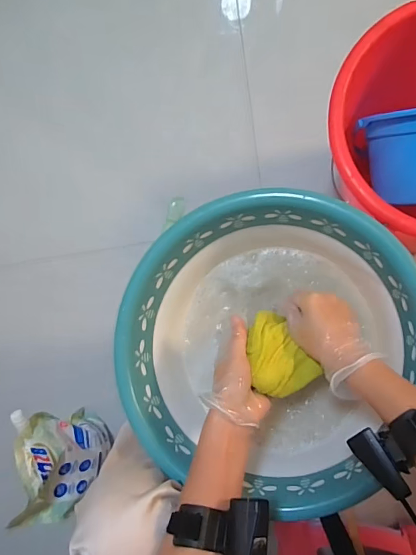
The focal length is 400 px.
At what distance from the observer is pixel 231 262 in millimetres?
579

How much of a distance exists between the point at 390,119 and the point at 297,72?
311mm

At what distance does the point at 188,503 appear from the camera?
1.230 ft

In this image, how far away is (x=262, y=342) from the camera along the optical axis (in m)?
0.444

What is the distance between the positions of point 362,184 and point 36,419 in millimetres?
675

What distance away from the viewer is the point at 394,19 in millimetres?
564

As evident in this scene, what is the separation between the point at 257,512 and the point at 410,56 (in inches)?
26.36

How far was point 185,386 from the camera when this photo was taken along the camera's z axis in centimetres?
58.4

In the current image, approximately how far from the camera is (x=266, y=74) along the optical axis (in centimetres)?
90.4

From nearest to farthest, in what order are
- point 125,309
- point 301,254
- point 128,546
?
point 128,546 < point 125,309 < point 301,254

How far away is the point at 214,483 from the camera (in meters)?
0.381

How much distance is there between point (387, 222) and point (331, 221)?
12.0 cm

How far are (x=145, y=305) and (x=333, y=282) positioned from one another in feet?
0.955

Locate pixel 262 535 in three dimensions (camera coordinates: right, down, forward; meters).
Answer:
(0.051, 0.238, 0.342)

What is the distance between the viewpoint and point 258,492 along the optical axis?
0.449 m

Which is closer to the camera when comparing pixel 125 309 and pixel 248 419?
pixel 248 419

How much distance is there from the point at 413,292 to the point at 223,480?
287 mm

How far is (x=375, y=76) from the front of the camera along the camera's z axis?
63.3 centimetres

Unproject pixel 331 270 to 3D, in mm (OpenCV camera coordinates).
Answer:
(195, -8, 603)

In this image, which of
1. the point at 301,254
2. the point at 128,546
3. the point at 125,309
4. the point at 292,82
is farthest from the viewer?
the point at 292,82

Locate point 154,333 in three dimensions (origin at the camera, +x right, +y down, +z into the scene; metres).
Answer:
(-0.069, 0.081, 0.544)

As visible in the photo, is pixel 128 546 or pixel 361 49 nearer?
pixel 128 546

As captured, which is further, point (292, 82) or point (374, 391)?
point (292, 82)
